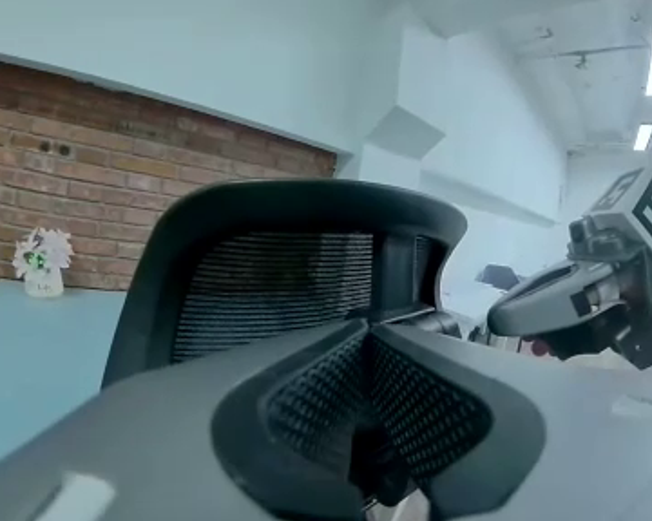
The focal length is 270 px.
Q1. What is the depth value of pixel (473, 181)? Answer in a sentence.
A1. The picture puts pixel (473, 181) at a depth of 173 cm.

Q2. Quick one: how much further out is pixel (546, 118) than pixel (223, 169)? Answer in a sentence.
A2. The difference in camera distance, pixel (546, 118) minus pixel (223, 169), is 137 cm.

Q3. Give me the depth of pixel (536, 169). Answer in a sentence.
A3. The picture puts pixel (536, 169) at a depth of 238 cm.

